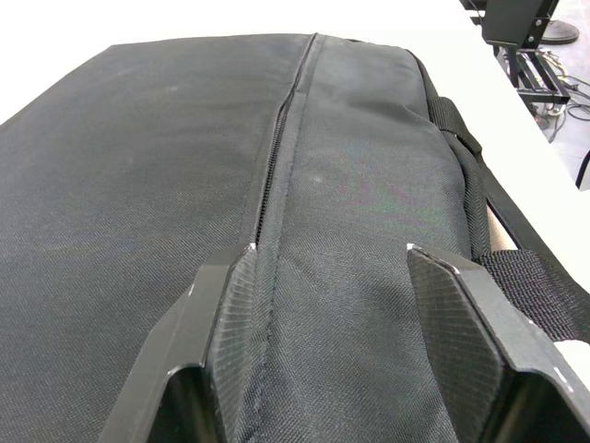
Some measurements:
Prompt: Which is farther from the spot the photo was taken from, the surface at x=87, y=303 or the surface at x=159, y=78?
Response: The surface at x=159, y=78.

Prompt: Distance of the surface at x=340, y=334 from the lens?
Response: 11.1 cm.

Prompt: Need depth of the surface at x=235, y=105 from the camera.
Response: 20.6 cm.

Prompt: From where this photo was taken, how far away is the surface at x=321, y=371?
Response: 10.3 cm.

Prompt: quick q: the surface at x=243, y=232 under 20 cm from the cam? Reply YES or NO.
Response: YES.

Prompt: How far is the surface at x=159, y=78 from the surface at x=321, y=371?
Response: 22.3 cm.

